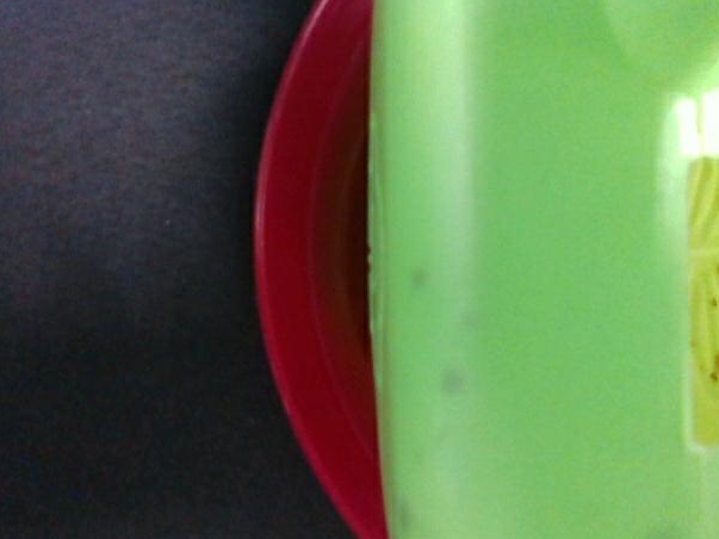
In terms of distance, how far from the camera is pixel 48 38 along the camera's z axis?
0.548 feet

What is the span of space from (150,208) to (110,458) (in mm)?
57

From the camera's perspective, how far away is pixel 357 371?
15.3cm

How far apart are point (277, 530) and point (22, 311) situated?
0.076 meters

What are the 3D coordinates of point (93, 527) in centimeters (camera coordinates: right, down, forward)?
(-6.0, 5.8, 16.5)

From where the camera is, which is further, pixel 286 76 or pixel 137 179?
pixel 137 179

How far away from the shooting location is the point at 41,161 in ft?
0.547

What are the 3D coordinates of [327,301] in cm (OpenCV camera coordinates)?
(-0.7, 0.7, 15.0)

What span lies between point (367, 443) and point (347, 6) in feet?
0.287

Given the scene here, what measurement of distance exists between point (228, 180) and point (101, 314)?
0.137ft

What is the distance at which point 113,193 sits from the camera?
0.166m

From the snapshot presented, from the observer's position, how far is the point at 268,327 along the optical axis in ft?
0.473

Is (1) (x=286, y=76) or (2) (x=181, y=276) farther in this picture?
(2) (x=181, y=276)

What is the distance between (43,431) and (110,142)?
0.220 ft

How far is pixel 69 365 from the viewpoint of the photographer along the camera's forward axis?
16.6 centimetres

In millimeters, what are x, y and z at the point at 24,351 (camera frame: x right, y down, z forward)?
(-76, 19, 166)

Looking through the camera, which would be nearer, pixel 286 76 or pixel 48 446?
pixel 286 76

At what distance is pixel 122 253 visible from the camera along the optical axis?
0.166 metres

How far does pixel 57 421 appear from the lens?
0.166 metres

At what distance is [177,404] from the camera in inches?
6.50

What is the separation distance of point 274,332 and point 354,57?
57mm
